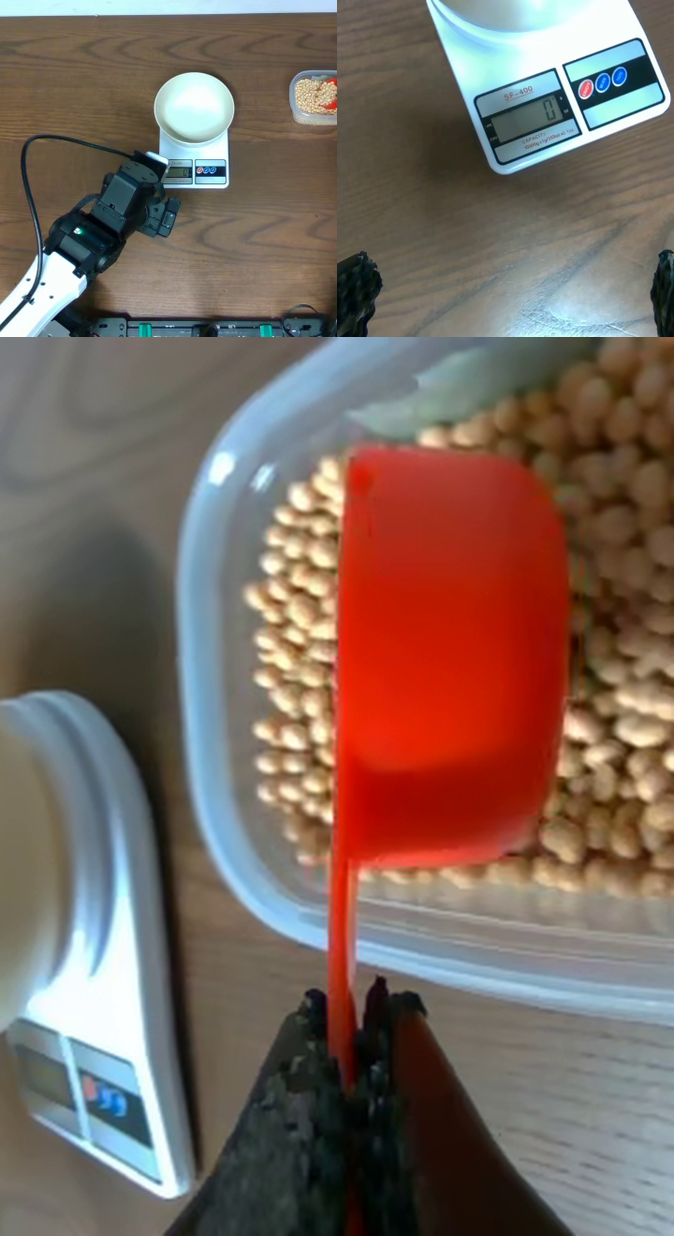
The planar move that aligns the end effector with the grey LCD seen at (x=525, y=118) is 0.006 m right and 0.006 m up.
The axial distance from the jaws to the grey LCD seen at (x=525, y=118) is 0.151 m.
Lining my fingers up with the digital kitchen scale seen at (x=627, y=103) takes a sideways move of 0.085 m right.
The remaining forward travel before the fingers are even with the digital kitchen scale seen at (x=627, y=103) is 0.162 m.
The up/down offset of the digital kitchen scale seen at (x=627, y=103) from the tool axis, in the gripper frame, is 0.015 m up.
